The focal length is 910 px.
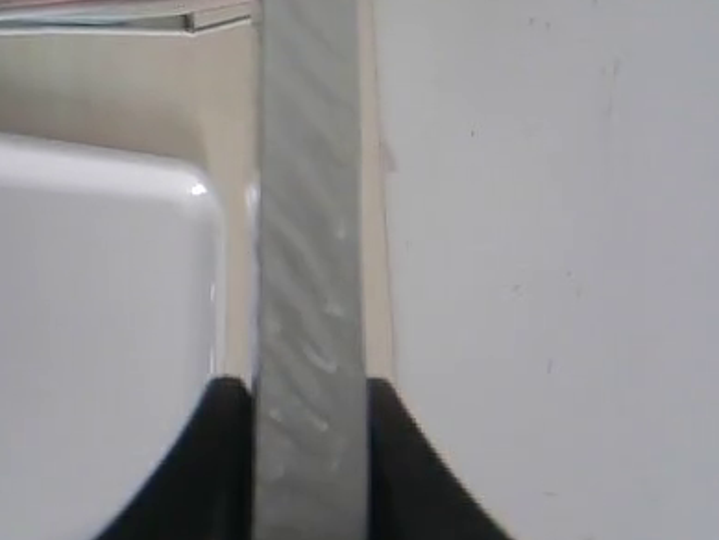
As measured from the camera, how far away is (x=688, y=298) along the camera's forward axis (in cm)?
51.9

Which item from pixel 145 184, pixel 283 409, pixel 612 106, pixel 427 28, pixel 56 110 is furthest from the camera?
pixel 427 28

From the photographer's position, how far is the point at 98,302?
15.54 inches

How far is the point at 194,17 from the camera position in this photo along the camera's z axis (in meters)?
0.443

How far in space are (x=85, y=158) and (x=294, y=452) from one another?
12.40 inches

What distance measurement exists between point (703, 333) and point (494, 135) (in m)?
0.165

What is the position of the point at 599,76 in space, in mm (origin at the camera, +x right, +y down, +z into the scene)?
(138, -112, 530)

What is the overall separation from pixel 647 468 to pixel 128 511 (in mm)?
502

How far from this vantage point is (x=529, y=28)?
549 mm

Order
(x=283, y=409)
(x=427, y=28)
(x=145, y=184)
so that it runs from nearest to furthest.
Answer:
1. (x=283, y=409)
2. (x=145, y=184)
3. (x=427, y=28)

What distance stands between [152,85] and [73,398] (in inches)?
5.89

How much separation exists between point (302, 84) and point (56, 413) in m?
0.316

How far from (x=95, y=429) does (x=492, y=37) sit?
0.335m

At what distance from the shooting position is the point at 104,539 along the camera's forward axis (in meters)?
0.080

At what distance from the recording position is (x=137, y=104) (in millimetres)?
417

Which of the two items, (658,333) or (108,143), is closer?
(108,143)

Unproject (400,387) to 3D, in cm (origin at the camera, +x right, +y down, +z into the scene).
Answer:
(2.7, 7.9, 62.9)

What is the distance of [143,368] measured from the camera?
0.418m

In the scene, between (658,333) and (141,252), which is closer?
(141,252)

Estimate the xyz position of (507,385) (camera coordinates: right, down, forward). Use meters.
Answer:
(0.092, 0.072, 0.585)

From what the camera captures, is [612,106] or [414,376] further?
[414,376]

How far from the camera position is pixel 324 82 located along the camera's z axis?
0.308ft

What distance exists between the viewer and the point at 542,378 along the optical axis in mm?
571
